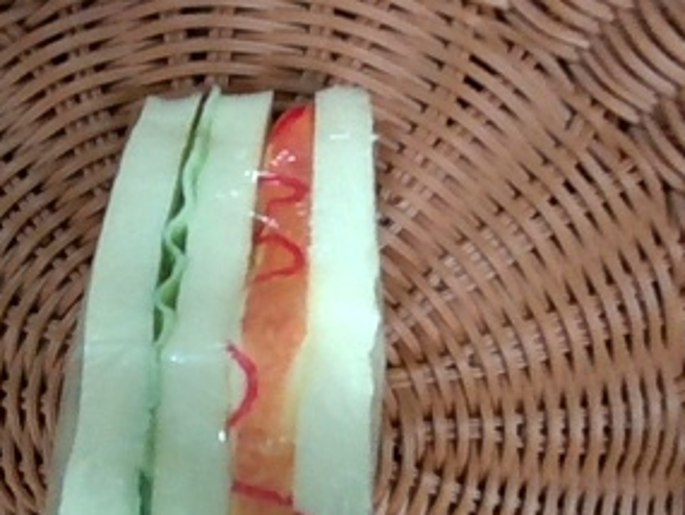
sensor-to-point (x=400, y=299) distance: 21.2 centimetres
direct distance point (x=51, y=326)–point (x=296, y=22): 8.9 centimetres
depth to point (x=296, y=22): 20.2 centimetres
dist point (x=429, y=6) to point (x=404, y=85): 1.7 centimetres
